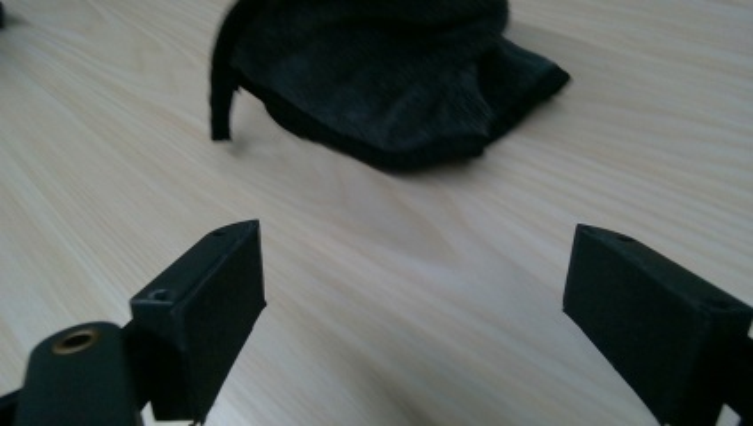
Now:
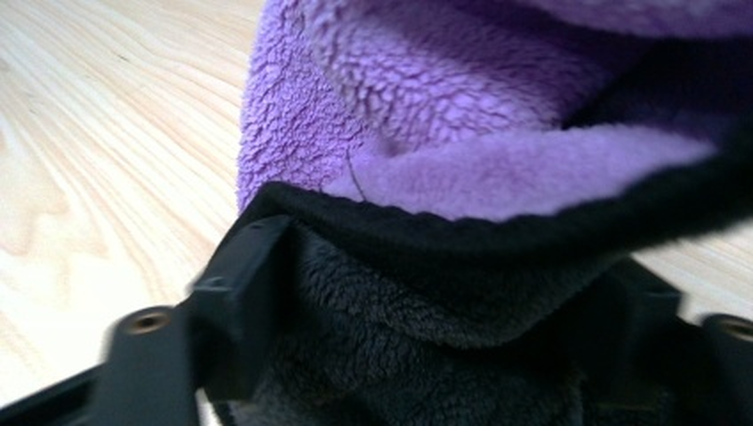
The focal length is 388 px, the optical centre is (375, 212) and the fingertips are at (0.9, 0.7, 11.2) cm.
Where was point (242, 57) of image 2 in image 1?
out of view
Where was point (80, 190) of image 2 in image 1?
[166, 38]
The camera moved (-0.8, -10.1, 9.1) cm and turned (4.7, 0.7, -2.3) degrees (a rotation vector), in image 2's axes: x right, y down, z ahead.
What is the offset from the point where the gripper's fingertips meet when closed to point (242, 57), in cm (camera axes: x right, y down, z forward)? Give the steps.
In image 1: out of view, so can't triangulate
Estimated depth ≈ 25.8 cm
Right of the camera ≈ -9.0 cm
Down from the camera ≈ -10.4 cm
From the fingertips = (right, down, depth) - fingertips = (-9.0, -10.4, 25.8) - (0.9, 0.7, 11.2) = (-9.9, -11.1, 14.6) cm
Would closing now pinch that exact spot? no
